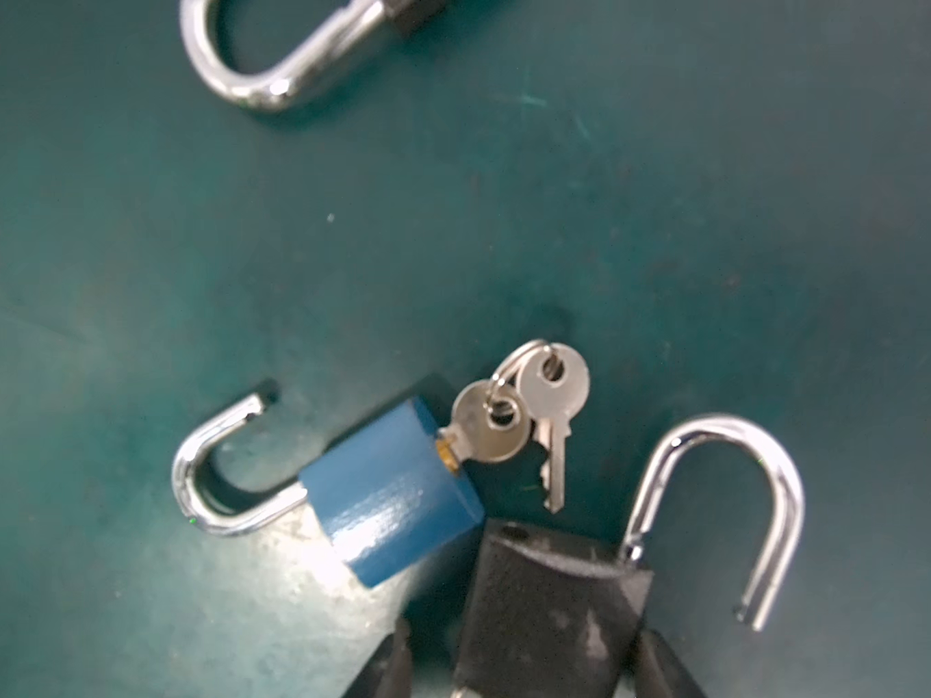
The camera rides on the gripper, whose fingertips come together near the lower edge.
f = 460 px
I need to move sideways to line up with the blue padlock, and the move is 0.9 inches to the left.
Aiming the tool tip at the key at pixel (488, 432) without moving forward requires 0.2 inches to the left and 1.7 inches up.
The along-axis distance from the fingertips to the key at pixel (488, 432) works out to 0.4 inches.
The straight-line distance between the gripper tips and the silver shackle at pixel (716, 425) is 2.3 inches.
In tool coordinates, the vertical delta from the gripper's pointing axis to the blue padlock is 1.5 inches up.
